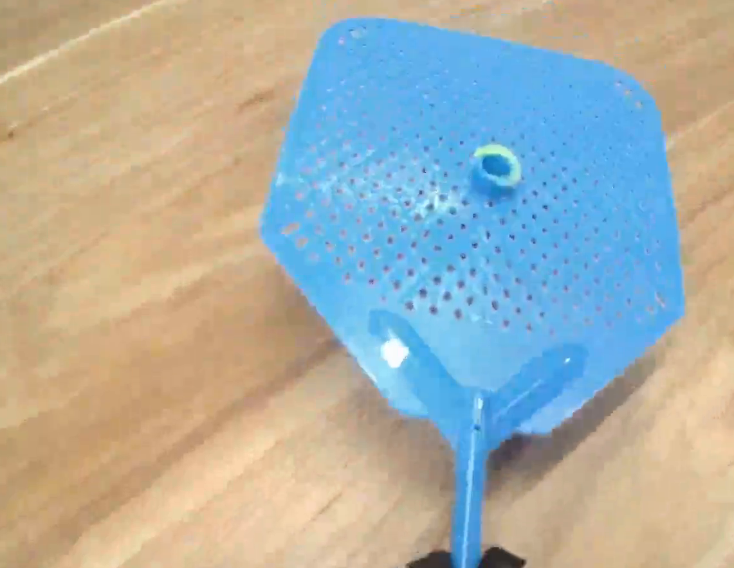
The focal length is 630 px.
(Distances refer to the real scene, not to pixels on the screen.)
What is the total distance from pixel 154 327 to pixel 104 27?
0.443ft

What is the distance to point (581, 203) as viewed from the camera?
15.6 centimetres

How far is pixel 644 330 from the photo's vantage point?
5.41 inches

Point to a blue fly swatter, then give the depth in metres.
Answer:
(471, 227), 0.152 metres

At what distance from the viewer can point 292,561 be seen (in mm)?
133

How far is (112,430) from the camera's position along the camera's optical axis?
15.1 centimetres

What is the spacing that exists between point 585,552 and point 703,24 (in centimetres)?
23.3

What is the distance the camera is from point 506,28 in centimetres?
24.4

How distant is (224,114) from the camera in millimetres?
213

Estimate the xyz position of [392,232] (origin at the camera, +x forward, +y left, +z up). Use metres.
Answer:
(0.152, -0.005, 0.013)

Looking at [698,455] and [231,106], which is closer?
[698,455]

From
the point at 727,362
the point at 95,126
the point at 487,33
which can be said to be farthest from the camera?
the point at 487,33

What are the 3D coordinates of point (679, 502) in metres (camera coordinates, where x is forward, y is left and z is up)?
(0.139, -0.077, -0.052)

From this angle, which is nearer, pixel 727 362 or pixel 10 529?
pixel 10 529

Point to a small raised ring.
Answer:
[495,171]

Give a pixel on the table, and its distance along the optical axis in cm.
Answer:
(3,405), 15.5 cm

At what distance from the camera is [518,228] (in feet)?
0.50

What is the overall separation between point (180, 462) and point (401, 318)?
6.2 cm

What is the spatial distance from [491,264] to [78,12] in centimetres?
19.8

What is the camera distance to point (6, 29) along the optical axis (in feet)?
0.80
